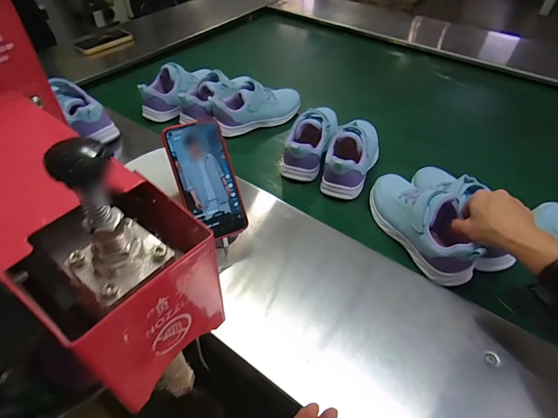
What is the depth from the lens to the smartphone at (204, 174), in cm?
47.9
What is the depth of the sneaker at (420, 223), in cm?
54.5
